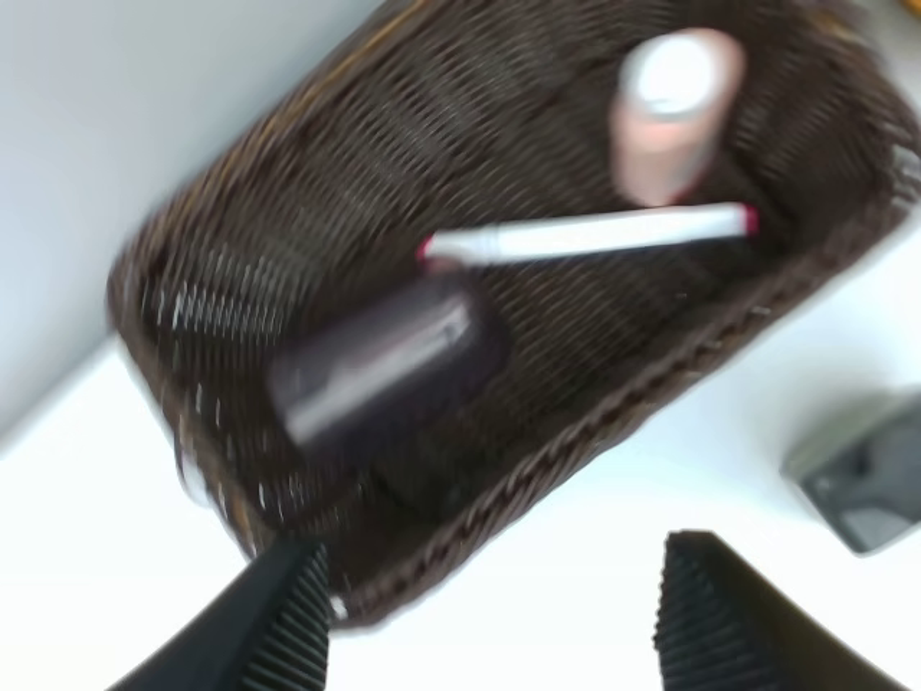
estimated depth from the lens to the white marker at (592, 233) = 0.40 metres.
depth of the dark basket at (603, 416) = 0.32 metres.
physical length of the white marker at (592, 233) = 0.16 metres.
